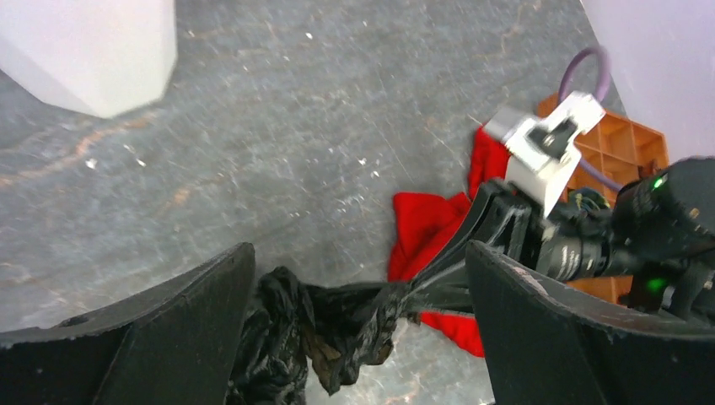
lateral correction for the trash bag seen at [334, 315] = left
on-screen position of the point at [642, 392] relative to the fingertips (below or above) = below
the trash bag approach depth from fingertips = 1.6 inches
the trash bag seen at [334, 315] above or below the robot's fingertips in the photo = below
